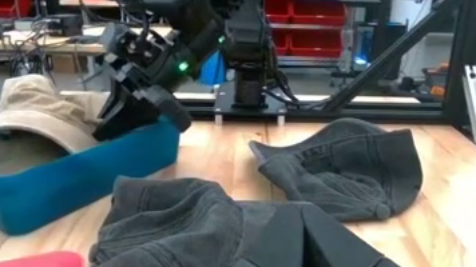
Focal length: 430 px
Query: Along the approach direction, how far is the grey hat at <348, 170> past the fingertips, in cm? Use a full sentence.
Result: The approach-axis offset between the TCP and the grey hat at <348, 170> is 39.0 centimetres.
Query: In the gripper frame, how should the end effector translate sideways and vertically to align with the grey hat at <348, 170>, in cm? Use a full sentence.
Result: It's 9.3 centimetres to the right and 14.4 centimetres down in the gripper's frame.
